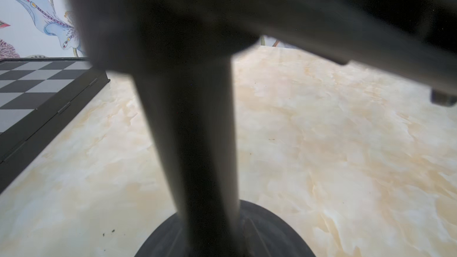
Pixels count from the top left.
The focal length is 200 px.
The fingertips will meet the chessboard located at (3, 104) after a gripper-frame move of 22 cm to the left, 1 cm up and 12 cm forward.
